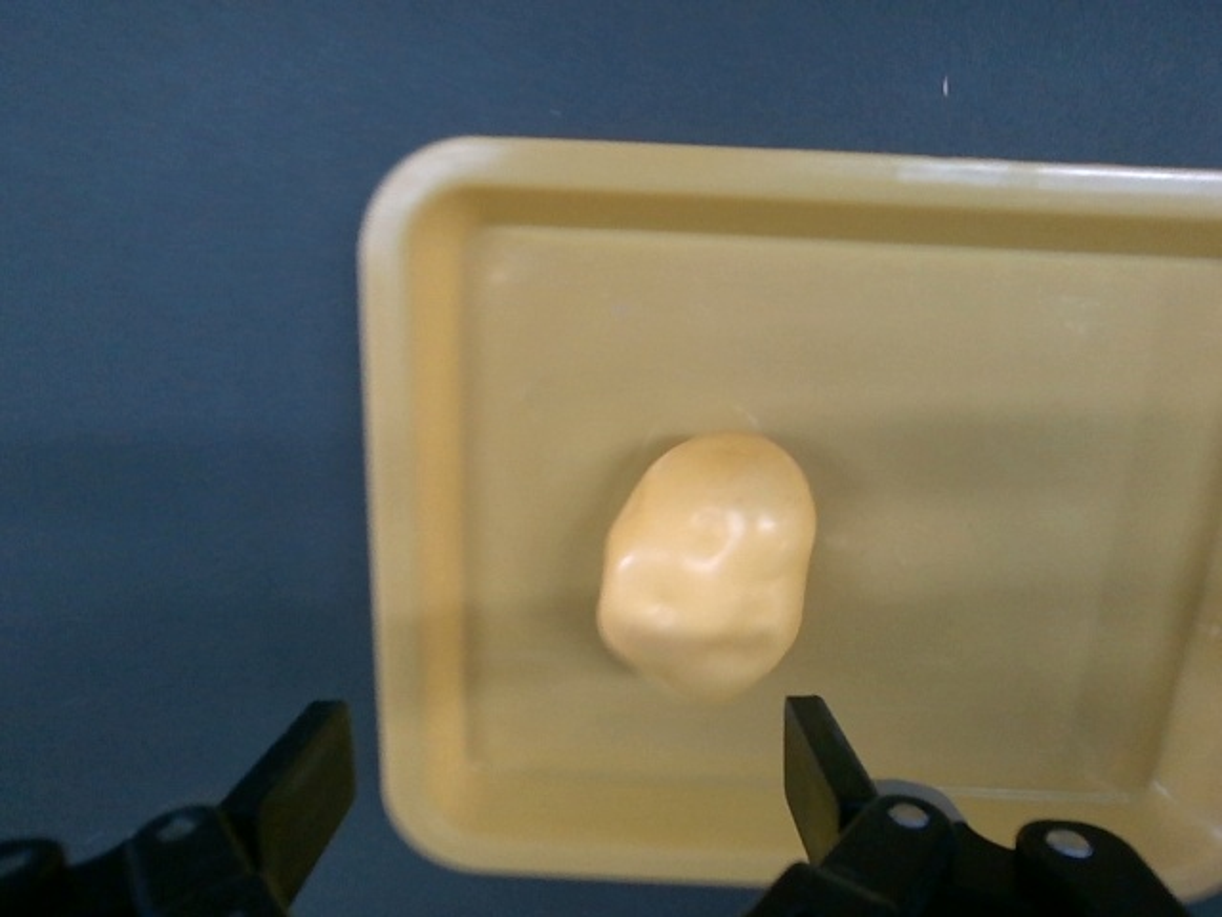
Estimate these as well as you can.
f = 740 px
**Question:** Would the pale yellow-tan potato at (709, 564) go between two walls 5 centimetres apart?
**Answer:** no

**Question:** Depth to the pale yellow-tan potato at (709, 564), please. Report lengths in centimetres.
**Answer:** The range from the camera to the pale yellow-tan potato at (709, 564) is 23.9 centimetres.

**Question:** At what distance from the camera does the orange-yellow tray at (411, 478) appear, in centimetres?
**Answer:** From the viewpoint of this photo, the orange-yellow tray at (411, 478) is 25.0 centimetres away.

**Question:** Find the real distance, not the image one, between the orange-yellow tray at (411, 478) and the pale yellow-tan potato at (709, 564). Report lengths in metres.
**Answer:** The distance of the orange-yellow tray at (411, 478) from the pale yellow-tan potato at (709, 564) is about 0.104 metres.

